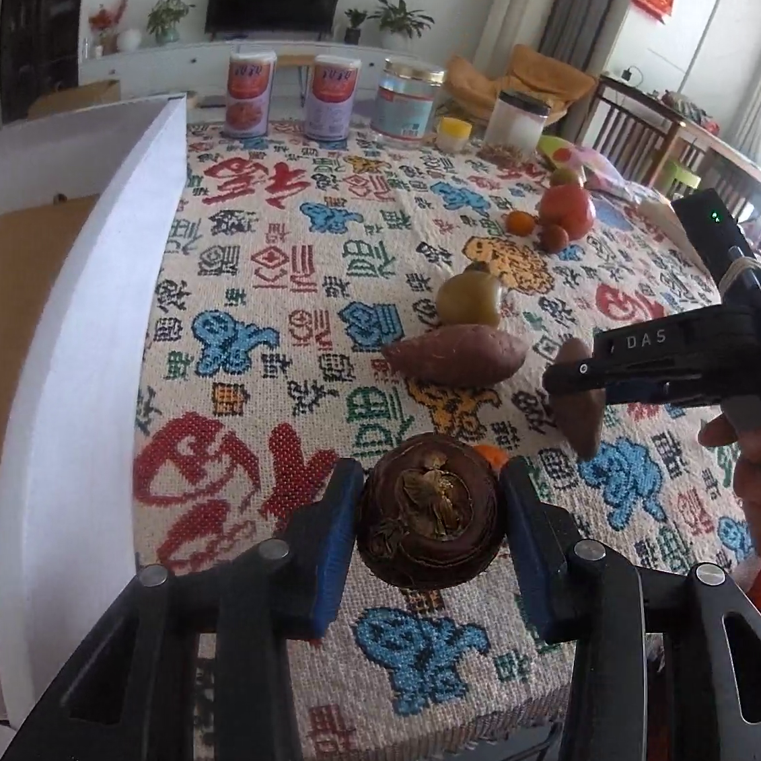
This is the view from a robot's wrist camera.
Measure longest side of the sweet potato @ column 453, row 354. About 3.5 inches
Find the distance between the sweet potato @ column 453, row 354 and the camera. About 9.8 inches
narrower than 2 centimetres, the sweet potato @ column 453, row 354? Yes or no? No
